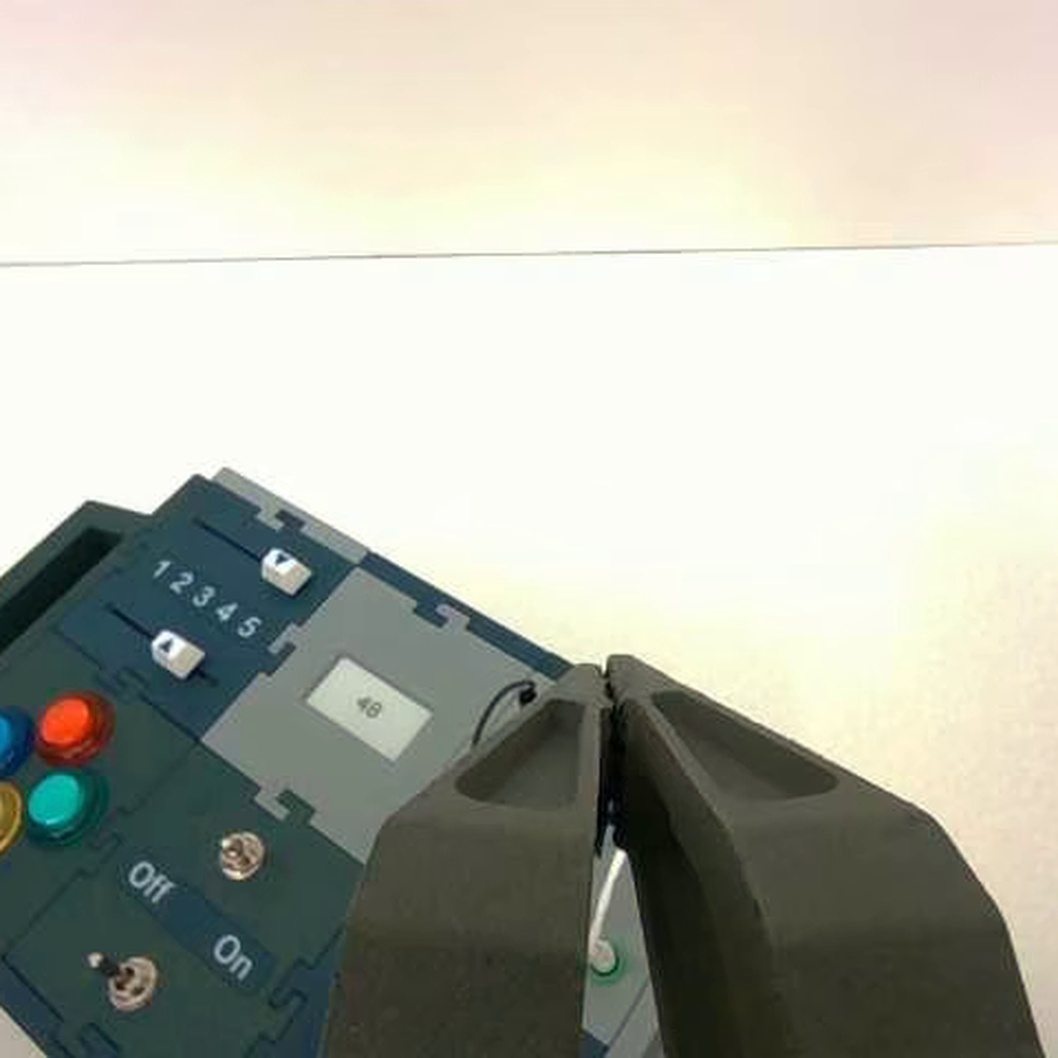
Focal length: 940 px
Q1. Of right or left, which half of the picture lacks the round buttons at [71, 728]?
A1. right

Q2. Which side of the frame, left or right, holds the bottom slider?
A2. left

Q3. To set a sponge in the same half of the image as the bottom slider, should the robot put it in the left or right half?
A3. left

